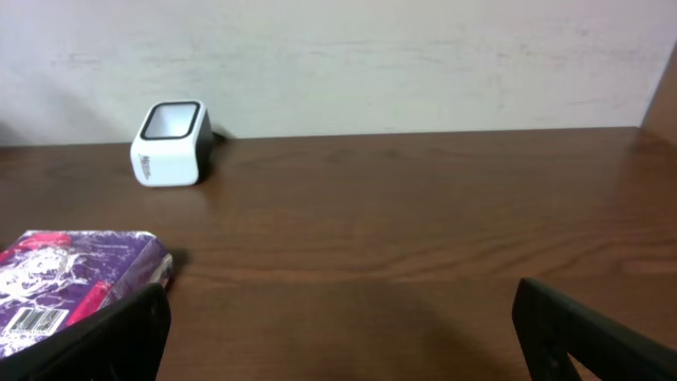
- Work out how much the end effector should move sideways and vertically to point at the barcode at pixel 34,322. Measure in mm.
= left by 198, then down by 101
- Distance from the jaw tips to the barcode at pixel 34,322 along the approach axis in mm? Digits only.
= 93
